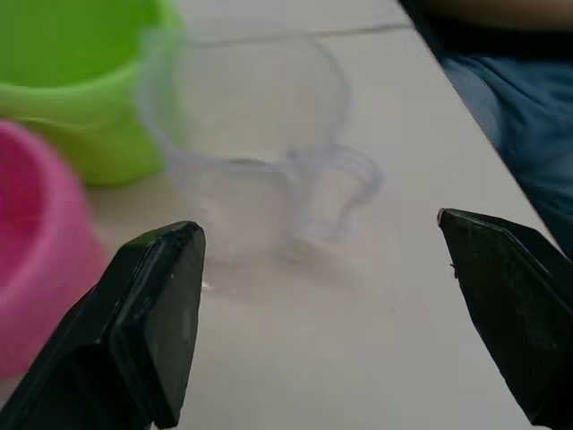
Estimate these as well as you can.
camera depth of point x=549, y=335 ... 2in
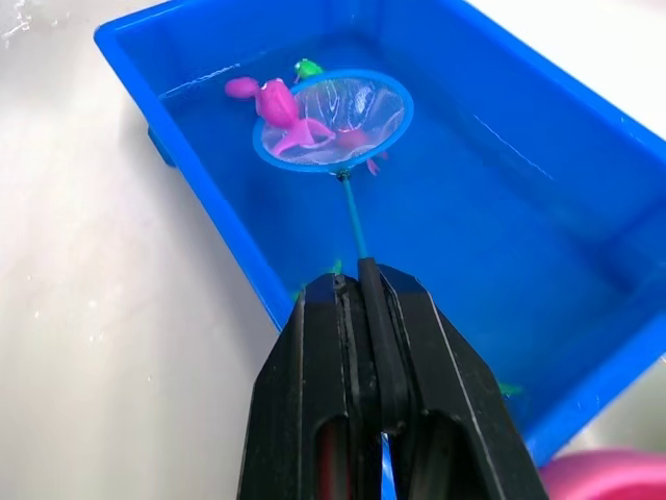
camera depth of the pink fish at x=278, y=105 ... 8in
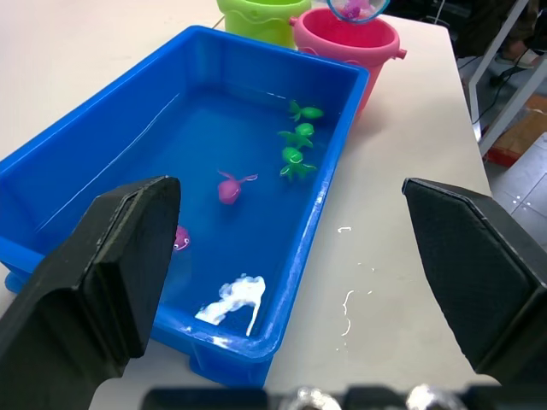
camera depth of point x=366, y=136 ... 15in
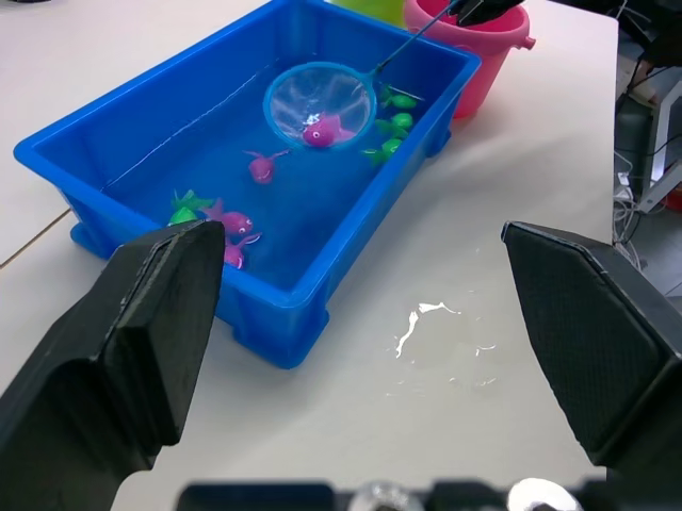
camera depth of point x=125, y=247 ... 3in
